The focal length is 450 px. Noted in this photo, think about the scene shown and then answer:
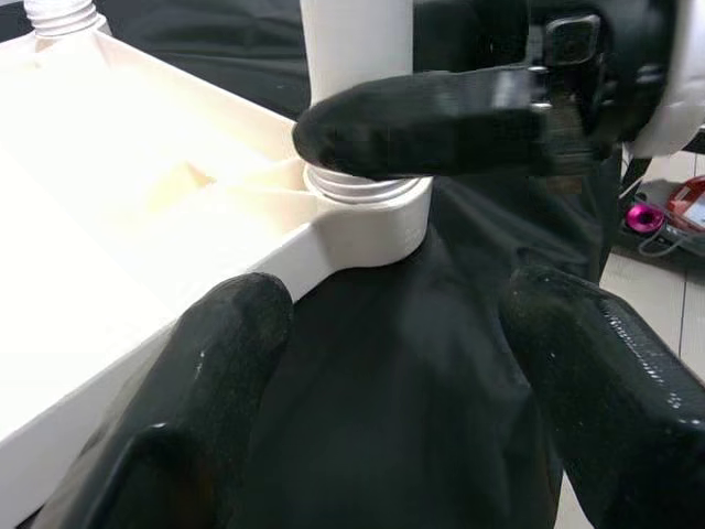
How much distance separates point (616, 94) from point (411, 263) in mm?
119

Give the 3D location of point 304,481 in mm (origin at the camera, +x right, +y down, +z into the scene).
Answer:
(-19, 78, 161)

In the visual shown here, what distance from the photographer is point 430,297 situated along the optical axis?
0.206m

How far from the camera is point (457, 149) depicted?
0.112m

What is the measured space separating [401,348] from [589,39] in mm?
128

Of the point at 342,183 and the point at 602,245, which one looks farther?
the point at 602,245

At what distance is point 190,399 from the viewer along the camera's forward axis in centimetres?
5.8

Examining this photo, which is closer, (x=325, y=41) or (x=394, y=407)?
(x=325, y=41)

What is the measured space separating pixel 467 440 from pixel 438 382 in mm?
24

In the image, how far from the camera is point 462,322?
0.197 m

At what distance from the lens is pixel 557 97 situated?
0.113m

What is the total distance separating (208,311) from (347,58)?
0.092 m

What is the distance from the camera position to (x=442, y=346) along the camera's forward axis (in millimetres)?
190

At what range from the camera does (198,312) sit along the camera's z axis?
0.241ft

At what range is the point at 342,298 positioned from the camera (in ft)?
0.686

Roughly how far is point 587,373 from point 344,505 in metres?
0.117

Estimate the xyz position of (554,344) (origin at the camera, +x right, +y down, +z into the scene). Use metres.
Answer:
(0.033, 0.014, 0.076)

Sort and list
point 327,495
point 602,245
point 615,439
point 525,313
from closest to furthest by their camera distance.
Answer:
point 615,439, point 525,313, point 327,495, point 602,245

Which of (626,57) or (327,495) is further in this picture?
(327,495)

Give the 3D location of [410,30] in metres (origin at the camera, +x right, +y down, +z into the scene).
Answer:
(0.015, -0.067, 0.130)

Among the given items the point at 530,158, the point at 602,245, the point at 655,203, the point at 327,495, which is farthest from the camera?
the point at 655,203

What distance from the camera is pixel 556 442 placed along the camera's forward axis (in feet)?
0.245

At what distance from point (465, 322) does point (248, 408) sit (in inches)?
5.53
